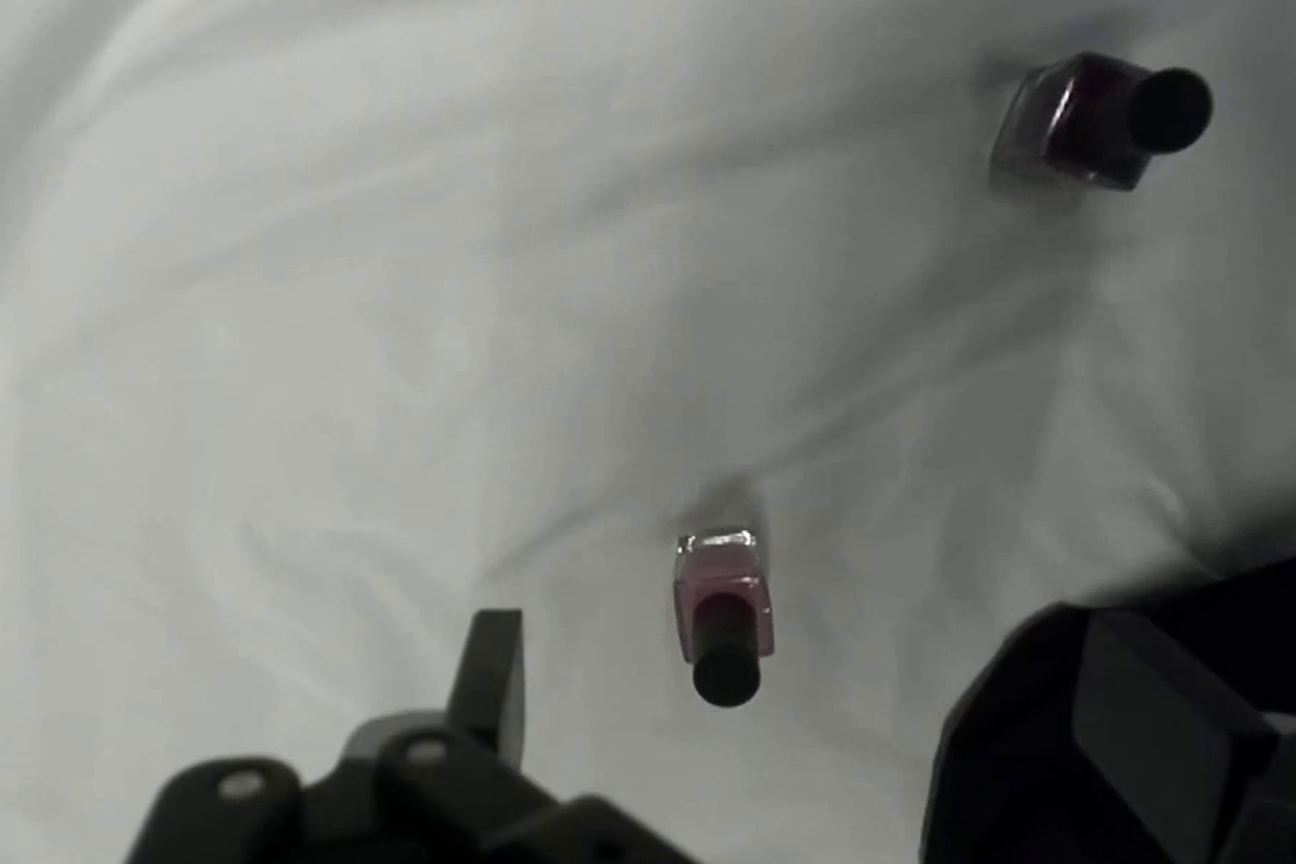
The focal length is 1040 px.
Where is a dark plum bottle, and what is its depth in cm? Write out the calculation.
Location: (1094, 125)
Edge pixels: (1096, 186), (1108, 56)
Size in pixels = √((1108 - 1096)² + (186 - 56)²) = 131 px
Physical size ≈ 3.1 cm
Depth = focal length · physical size / size in pixels = 1040 · 3.1 / 131 = 24.6 cm
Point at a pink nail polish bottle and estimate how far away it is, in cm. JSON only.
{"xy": [722, 574], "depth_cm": 29.6}
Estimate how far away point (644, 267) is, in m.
0.313
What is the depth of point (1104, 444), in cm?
31.2
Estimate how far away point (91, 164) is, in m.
0.322
